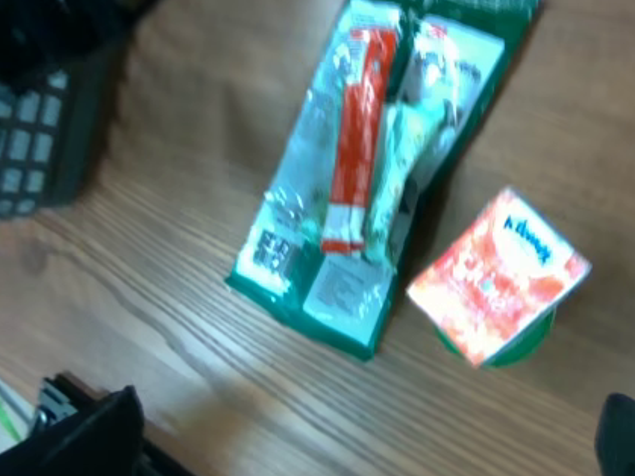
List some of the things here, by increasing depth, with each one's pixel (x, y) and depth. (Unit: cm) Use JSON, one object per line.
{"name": "green round container", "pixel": [534, 335], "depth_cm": 25.5}
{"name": "red stick packet", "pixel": [365, 93], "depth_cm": 33.1}
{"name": "mint green wrapped packet", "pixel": [408, 131], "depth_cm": 33.3}

